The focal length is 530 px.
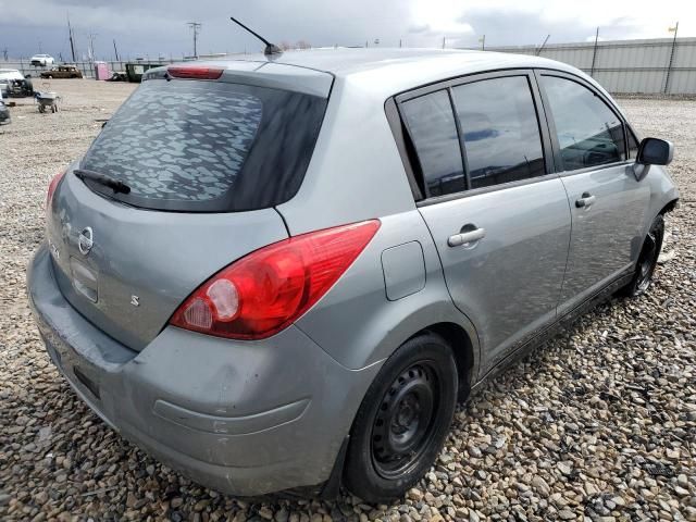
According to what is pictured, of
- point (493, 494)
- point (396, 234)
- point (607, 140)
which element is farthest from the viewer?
point (607, 140)

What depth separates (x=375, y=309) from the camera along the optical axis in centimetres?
172

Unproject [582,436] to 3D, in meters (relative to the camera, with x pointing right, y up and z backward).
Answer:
(1.14, -0.85, -2.57)

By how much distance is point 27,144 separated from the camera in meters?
12.7

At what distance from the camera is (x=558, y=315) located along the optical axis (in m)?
2.92

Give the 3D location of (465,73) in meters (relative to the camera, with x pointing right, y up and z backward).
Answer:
(0.50, 0.80, -2.27)

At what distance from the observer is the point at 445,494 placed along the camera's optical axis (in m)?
2.22

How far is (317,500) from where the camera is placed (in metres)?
2.07

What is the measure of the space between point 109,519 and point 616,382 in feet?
8.69

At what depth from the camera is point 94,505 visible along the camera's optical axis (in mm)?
2141

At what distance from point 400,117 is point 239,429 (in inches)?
47.6

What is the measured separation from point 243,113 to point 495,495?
6.01ft

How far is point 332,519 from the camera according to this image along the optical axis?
2070mm

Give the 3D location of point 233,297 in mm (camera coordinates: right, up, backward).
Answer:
(-330, -105, -1527)

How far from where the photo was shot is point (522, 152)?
8.21 feet

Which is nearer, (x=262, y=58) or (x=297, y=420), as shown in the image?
(x=297, y=420)

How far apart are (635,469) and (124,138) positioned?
2.61m

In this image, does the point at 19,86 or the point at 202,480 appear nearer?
the point at 202,480

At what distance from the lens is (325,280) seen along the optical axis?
1.61m

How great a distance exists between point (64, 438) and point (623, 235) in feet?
10.8

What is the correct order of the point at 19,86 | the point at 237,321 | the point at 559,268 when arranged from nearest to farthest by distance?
1. the point at 237,321
2. the point at 559,268
3. the point at 19,86

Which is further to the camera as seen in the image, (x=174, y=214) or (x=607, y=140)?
(x=607, y=140)

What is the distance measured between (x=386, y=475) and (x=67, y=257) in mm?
1488
